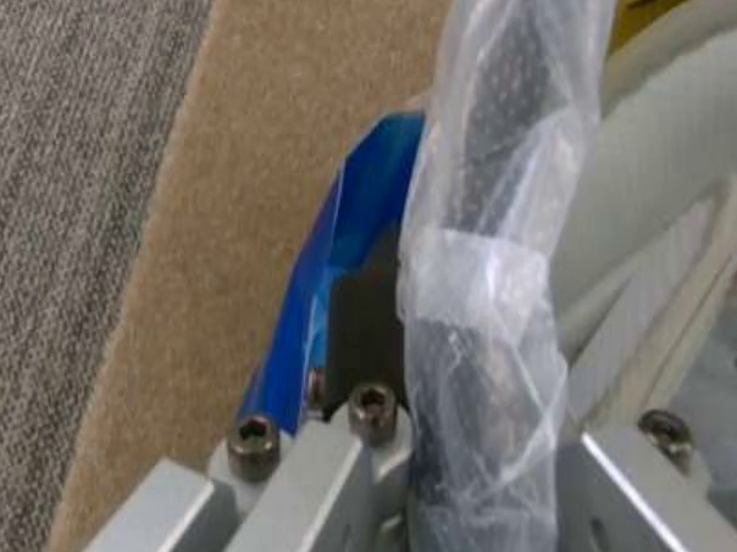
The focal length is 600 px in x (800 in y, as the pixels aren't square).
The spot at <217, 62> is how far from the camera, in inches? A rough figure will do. Roughly 16 inches.
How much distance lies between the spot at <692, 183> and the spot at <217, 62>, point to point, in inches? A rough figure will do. Roughly 12 inches.
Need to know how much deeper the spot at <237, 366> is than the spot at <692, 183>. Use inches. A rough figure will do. Roughly 8 inches.
